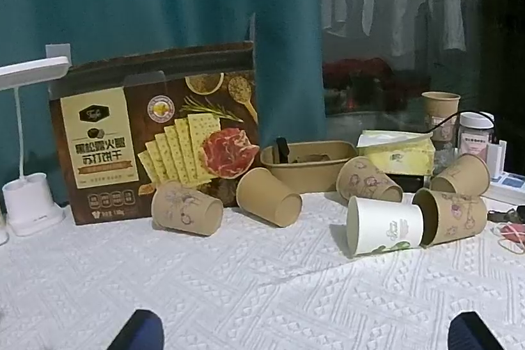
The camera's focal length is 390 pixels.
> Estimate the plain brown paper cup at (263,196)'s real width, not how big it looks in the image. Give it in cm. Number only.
6.0
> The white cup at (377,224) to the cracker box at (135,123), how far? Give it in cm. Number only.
38.4
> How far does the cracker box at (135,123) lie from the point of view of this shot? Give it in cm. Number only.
55.0
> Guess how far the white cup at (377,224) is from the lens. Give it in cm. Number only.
45.1
